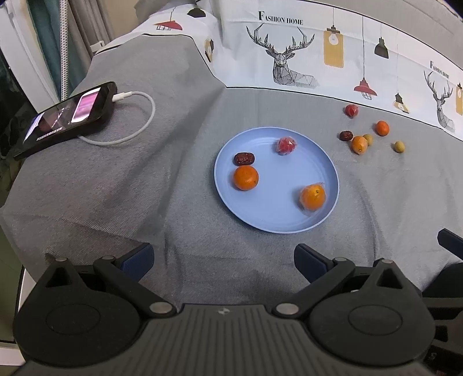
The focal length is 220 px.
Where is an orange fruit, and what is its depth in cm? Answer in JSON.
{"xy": [245, 176], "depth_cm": 31.4}
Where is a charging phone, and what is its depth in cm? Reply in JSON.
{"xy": [84, 114], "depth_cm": 18.5}
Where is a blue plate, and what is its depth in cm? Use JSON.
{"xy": [272, 208], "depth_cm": 31.5}
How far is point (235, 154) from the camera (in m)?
0.350
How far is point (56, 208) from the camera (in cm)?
14.7
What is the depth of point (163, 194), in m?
0.259
